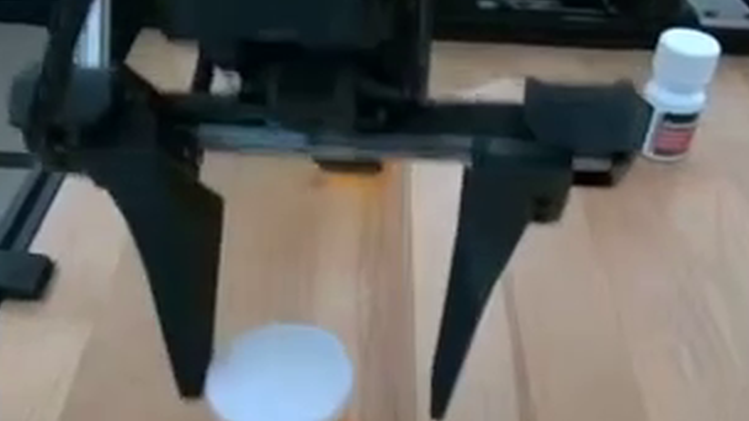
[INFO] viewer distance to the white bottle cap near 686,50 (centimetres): 42.4
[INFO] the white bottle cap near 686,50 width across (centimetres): 3.3
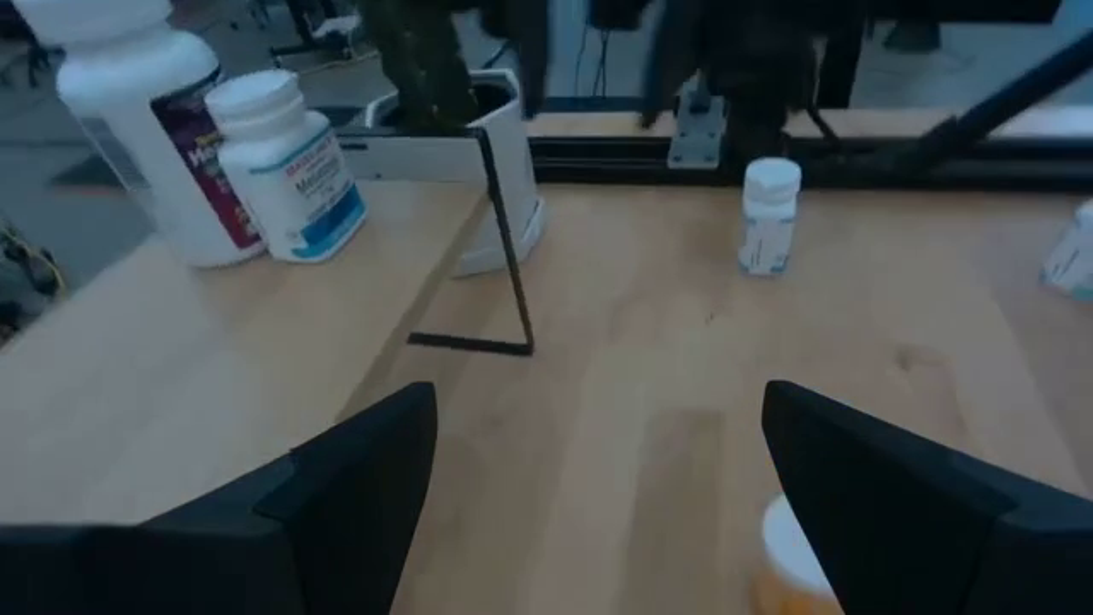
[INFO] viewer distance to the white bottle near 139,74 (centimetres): 22.5
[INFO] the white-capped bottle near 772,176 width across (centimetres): 3.7
